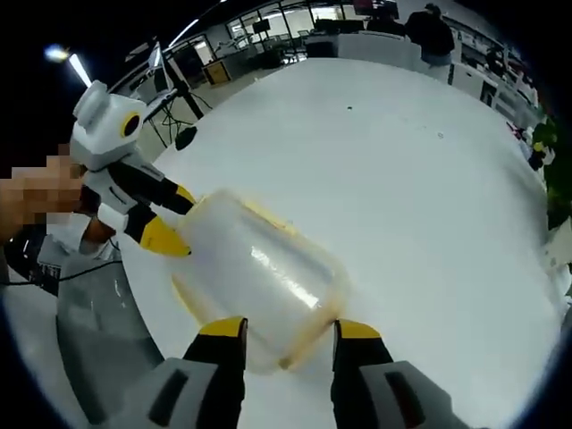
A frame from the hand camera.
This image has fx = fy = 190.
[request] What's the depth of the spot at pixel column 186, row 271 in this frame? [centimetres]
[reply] Around 24.6 centimetres.
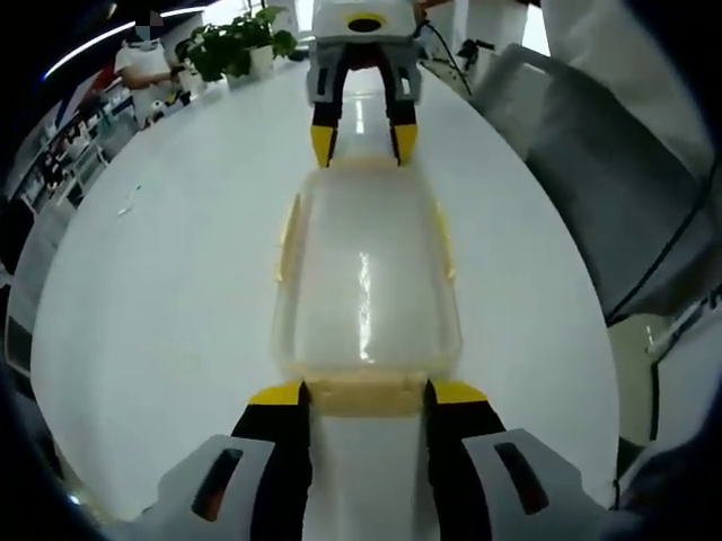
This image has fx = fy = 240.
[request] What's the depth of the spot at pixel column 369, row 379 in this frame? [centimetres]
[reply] Around 11.9 centimetres.
